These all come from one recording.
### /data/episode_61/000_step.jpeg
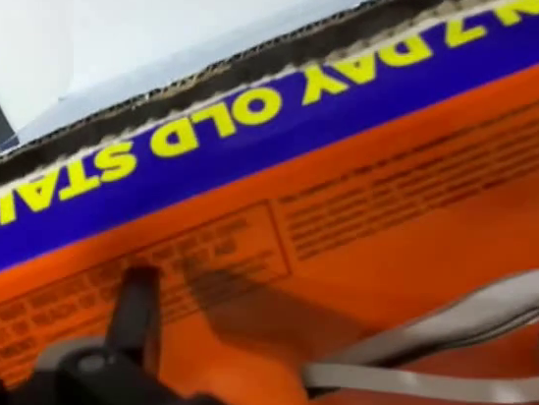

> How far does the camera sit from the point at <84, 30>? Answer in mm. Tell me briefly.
It's roughly 467 millimetres from the lens.
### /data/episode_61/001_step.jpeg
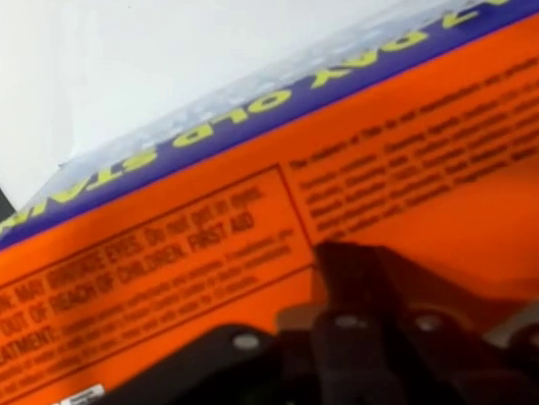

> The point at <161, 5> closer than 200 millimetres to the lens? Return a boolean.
False
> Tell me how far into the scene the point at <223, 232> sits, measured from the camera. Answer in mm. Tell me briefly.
Looks like 157 millimetres.
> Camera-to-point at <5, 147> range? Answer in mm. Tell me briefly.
That's 413 millimetres.
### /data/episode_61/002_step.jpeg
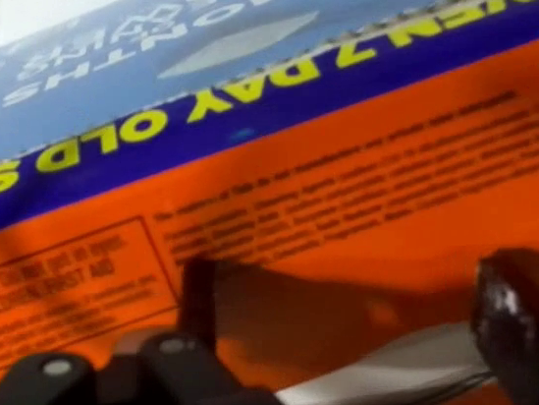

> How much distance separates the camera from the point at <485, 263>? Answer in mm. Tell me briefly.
Its depth is about 165 millimetres.
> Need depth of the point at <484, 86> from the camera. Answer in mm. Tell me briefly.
I'd say 147 millimetres.
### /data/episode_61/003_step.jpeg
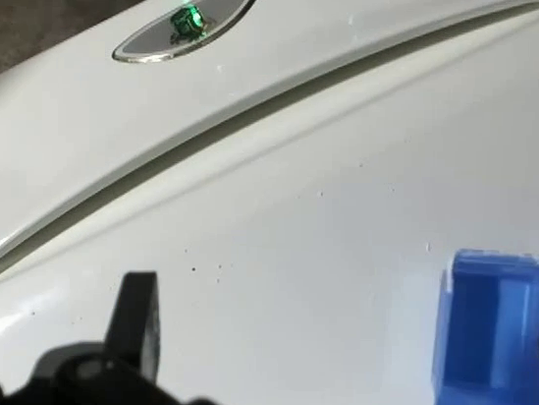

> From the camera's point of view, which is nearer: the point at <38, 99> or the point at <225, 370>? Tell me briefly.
The point at <225, 370> is the nearer one.
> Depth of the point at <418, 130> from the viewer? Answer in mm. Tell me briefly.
It's roughly 365 millimetres from the lens.
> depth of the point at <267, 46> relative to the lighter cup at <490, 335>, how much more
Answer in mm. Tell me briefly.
The point at <267, 46> is farther by 74 millimetres.
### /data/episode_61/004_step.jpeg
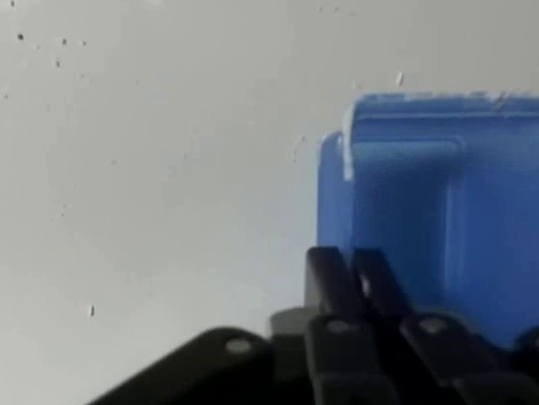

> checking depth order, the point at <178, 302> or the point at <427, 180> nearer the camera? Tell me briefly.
It's the point at <427, 180>.
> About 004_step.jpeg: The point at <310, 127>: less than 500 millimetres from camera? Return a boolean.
True
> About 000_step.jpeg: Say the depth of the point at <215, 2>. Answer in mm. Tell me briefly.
Around 475 millimetres.
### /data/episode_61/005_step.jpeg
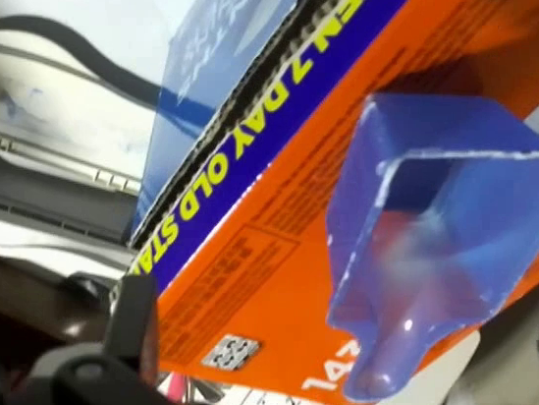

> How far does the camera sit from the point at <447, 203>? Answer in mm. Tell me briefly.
265 millimetres from the camera.
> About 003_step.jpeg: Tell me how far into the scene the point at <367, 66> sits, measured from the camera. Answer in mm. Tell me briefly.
Its depth is about 391 millimetres.
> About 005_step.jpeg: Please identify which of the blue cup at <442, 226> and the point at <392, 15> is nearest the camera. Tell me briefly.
The point at <392, 15> is in front.
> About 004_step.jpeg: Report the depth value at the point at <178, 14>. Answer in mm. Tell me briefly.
224 millimetres.
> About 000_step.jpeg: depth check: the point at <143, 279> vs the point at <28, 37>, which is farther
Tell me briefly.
Looks like the point at <28, 37>.
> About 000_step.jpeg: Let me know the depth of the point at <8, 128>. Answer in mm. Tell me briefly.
Looks like 470 millimetres.
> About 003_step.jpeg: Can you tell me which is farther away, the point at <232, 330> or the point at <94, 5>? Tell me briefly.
I think the point at <94, 5>.
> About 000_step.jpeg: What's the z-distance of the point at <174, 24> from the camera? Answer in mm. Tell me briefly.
It's 475 millimetres away.
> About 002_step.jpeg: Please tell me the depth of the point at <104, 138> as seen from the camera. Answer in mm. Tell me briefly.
Close to 173 millimetres.
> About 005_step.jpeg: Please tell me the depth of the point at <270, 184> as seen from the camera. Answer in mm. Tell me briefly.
Its depth is about 249 millimetres.
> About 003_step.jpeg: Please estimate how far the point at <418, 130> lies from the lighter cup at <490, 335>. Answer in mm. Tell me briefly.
Estimated: 105 millimetres.
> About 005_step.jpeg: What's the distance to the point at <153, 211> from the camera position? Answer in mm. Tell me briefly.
I'd say 328 millimetres.
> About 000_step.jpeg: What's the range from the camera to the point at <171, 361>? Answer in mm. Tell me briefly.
The camera is 184 millimetres from the point at <171, 361>.
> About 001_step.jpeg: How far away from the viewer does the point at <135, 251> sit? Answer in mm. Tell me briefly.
About 155 millimetres from the camera.
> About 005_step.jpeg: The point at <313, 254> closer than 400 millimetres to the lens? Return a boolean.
True
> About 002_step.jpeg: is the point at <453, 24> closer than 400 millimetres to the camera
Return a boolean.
True
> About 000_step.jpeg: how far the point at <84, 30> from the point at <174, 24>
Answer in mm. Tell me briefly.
About 60 millimetres, straight-line.
